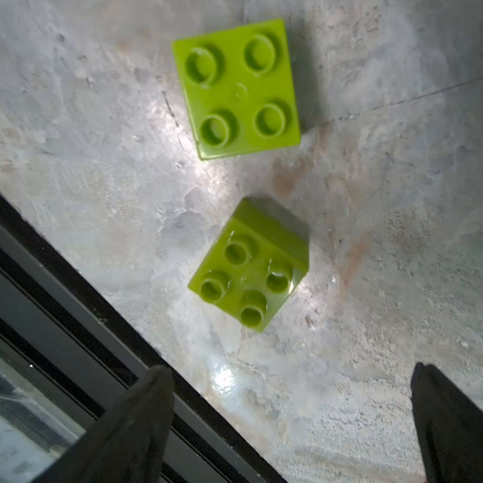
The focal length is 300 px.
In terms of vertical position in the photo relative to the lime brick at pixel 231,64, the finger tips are further down.
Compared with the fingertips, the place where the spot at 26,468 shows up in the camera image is lower.
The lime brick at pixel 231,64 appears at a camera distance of 8.6 centimeters.
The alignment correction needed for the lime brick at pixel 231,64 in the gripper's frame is 1.6 centimeters to the left and 8.4 centimeters up.
